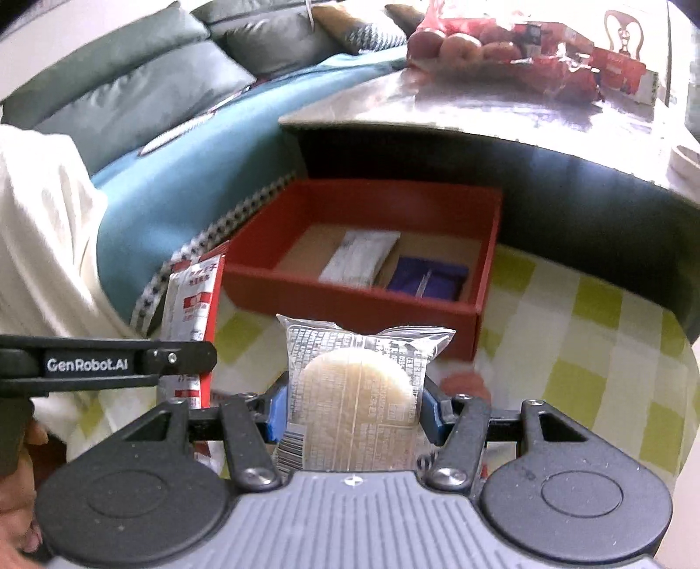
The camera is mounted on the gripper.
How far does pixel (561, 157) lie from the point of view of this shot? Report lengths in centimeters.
23.9 centimeters.
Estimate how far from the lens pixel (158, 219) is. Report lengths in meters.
0.335 meters.
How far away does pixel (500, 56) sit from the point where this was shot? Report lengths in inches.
15.8 inches.
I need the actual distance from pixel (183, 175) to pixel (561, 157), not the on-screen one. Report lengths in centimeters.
43.4 centimeters.
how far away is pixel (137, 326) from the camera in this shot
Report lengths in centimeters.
34.1 centimeters.
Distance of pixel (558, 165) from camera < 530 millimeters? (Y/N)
Y.
